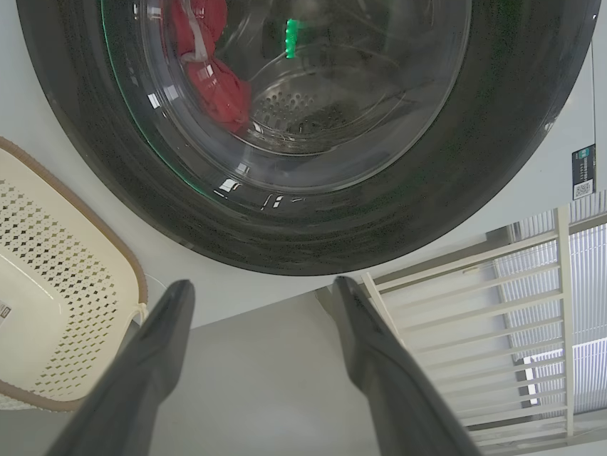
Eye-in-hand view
Input: Calculate the distance from pixel <301, 420> to pixel <144, 15>. In cm, please. Round it.
Output: The vector from pixel <301, 420> to pixel <144, 15> has a length of 108cm.
Input: Determine the distance from pixel <475, 404> to pixel <444, 103>. In cm, please. Round it.
Output: Measured point to point, pixel <475, 404> and pixel <444, 103> are 228cm apart.
Input: Let me know the depth of pixel <144, 15>. In cm, please. Round it.
Output: In this image, the depth of pixel <144, 15> is roughly 34cm.
Input: Measure how far pixel <337, 85> and pixel <76, 275> are from each other. In cm, please. Round it.
Output: The distance from pixel <337, 85> to pixel <76, 275> is 45cm.
Input: Range to pixel <337, 85> in cm? Round it.
Output: Seen from the camera, pixel <337, 85> lies at a depth of 43cm.
